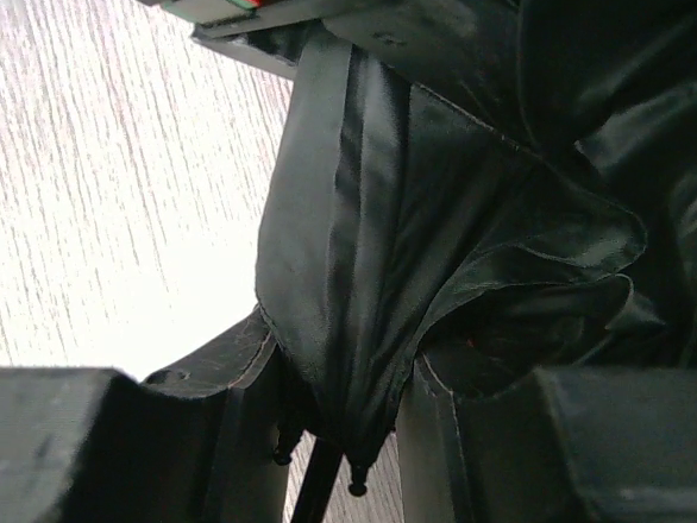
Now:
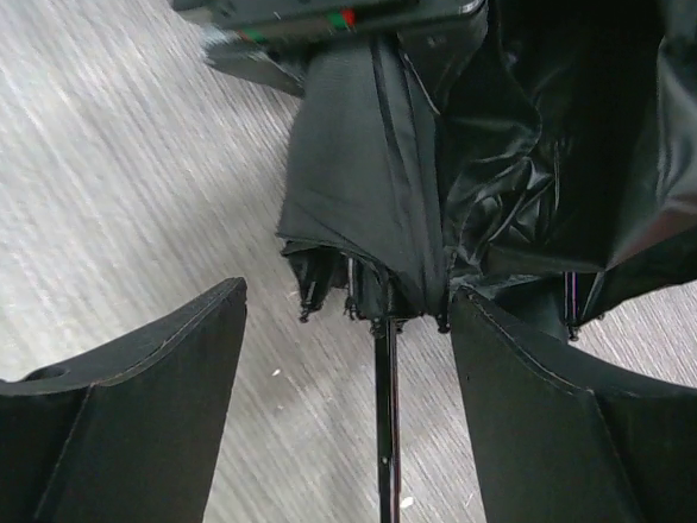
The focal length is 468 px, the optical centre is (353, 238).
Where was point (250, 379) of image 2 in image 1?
hidden
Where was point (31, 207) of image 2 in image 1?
[39, 195]
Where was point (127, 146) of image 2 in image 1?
[141, 150]
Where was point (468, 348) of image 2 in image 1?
on the gripper
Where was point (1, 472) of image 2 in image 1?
on the gripper
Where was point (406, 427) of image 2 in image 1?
out of view
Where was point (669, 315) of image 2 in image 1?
out of view
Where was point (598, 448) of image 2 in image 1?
on the gripper
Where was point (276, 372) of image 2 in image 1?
hidden
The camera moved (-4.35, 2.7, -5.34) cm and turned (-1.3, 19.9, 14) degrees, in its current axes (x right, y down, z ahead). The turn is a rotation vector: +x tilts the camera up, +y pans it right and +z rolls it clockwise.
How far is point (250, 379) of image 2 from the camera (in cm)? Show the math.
In image 1: hidden, so can't triangulate
Estimated depth ≈ 18.6 cm
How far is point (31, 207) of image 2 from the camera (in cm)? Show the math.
In image 1: (39, 195)
Lens distortion: small
Without the rotation = (39, 195) rotated by (1.3, -19.9, -14) degrees = (-288, 299)
Disparity in x = -288 − 31 = -319 px
Pixels from centre = -288 − 353 = -641 px
Depth = (focal length × move right − pixels from centre × move ahead) ÷ disparity = (468 × (-4.35) − (-641) × (-5.34)) ÷ (-319) = (-2035.8 − 3422.94) ÷ (-319) = -5458.74 ÷ (-319) = 17.1 cm
